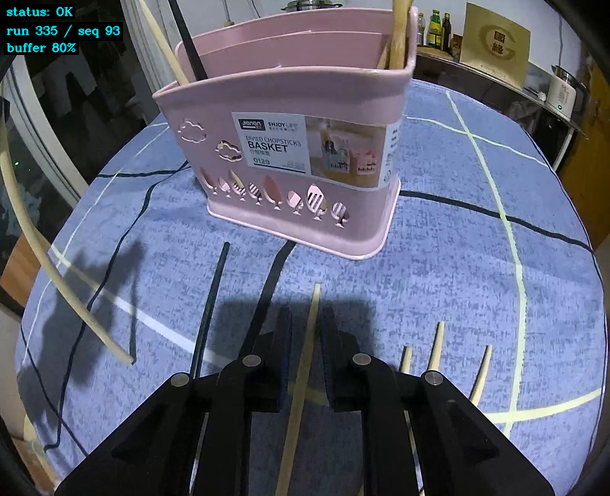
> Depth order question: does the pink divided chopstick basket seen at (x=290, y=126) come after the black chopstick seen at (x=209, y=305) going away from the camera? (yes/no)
no
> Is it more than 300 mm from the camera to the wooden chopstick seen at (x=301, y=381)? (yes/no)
no
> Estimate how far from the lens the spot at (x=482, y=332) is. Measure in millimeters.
104 mm
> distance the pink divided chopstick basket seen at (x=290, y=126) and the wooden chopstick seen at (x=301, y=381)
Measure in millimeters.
121 mm
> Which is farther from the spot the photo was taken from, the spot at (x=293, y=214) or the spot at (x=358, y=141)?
the spot at (x=293, y=214)
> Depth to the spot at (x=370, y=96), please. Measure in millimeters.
63 mm
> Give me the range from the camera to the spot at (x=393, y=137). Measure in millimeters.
80 mm
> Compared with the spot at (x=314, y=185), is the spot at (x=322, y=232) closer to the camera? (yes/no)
no
